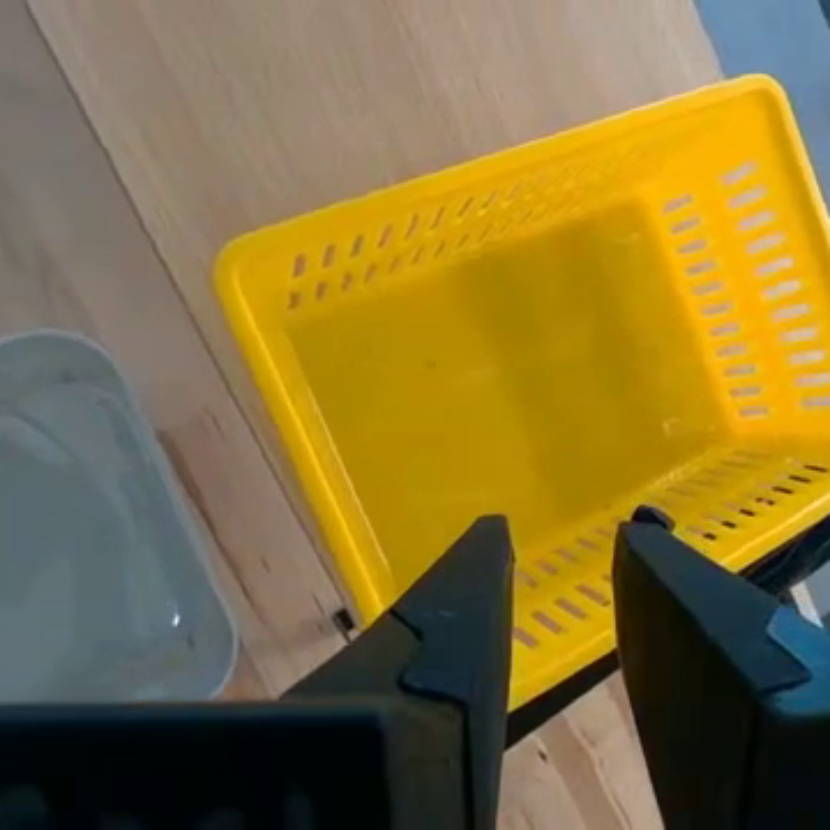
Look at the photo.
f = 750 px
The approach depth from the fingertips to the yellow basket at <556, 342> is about 130mm.
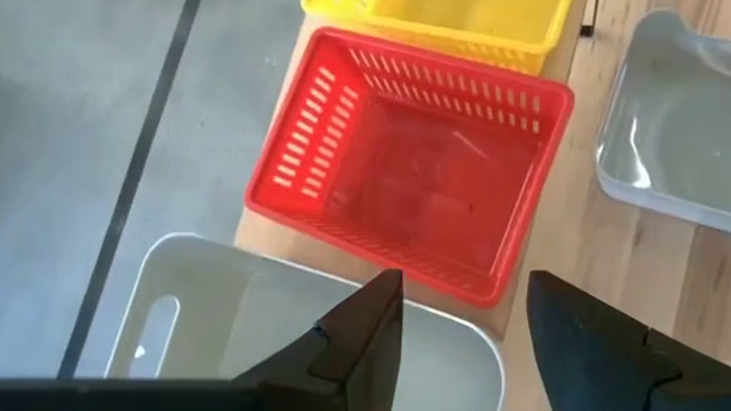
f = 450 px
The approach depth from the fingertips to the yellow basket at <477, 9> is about 243mm.
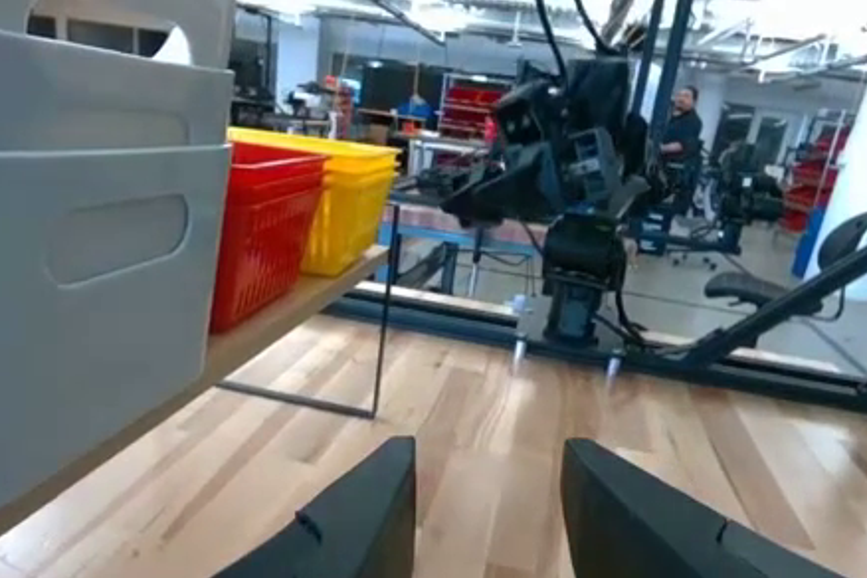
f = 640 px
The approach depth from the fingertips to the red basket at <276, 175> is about 182mm.
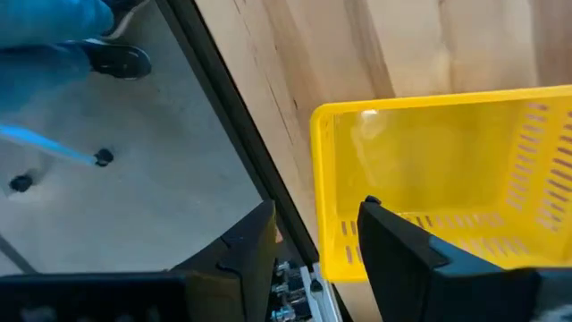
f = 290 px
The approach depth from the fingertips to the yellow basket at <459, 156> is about 98mm.
